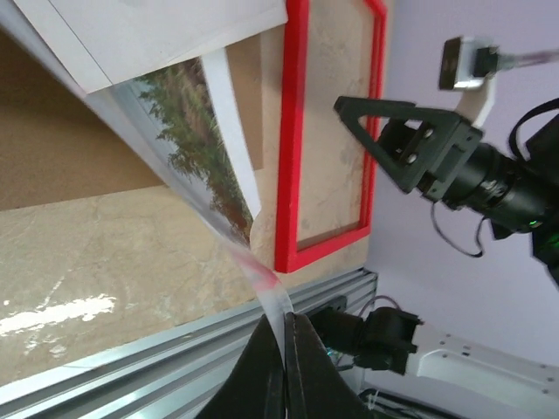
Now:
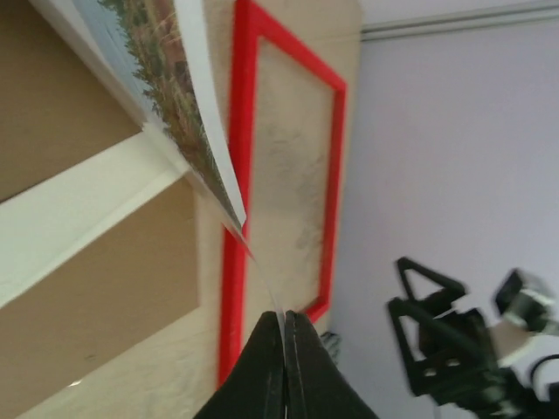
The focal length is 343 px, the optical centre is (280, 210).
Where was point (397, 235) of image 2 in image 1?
hidden
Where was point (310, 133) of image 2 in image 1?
[353, 51]
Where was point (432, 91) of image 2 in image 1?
[472, 22]
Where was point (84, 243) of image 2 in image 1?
[179, 59]
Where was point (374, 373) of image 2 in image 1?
[412, 306]
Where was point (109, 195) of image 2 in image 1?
[197, 26]
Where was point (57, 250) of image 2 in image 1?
[160, 55]
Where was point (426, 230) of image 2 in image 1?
hidden
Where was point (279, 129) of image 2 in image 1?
[327, 33]
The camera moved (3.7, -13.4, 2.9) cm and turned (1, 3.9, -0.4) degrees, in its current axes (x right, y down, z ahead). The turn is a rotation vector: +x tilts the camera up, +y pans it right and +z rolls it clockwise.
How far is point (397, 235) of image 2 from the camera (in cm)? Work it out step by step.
Match in image 1: hidden, so can't triangulate
Estimated depth ≈ 76.3 cm
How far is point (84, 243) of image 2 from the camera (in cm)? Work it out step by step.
Match in image 1: (179, 59)
Lens distortion: small
Corrected for the turn = (179, 59) rotated by (-1, -3.9, 0.4) degrees = (155, 62)
Shift in y = 62 - 243 = -181 px
Pixels from centre = 62 - 210 = -148 px
Depth = (focal length * move down - pixels from centre * move ahead) / shift = (343 * (-13.4) - (-148) * 2.9) / (-181) = (-4596.2 - (-429.2)) / (-181) = -4167 / (-181) = 23.0 cm
